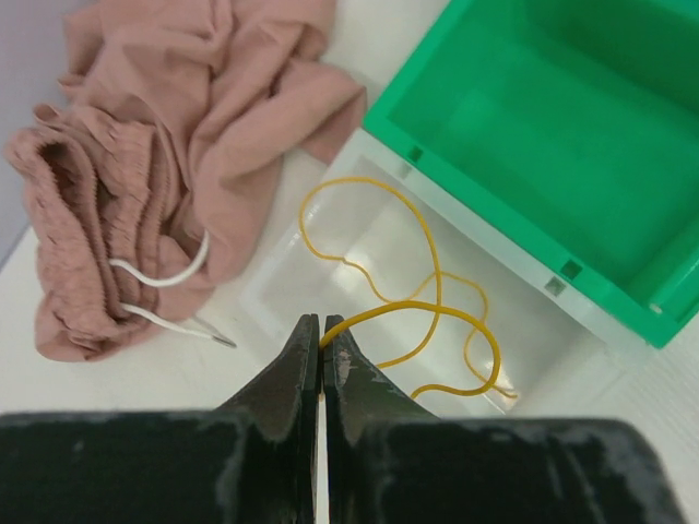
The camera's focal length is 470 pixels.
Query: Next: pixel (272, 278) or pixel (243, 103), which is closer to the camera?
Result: pixel (272, 278)
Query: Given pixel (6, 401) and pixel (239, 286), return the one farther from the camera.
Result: pixel (6, 401)
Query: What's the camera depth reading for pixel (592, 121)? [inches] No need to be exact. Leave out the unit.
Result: 11
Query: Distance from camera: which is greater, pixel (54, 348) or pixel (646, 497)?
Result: pixel (54, 348)
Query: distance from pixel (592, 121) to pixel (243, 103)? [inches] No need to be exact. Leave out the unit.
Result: 9
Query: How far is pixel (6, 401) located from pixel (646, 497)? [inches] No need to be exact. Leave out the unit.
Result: 23
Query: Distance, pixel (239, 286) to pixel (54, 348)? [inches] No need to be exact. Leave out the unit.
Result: 6
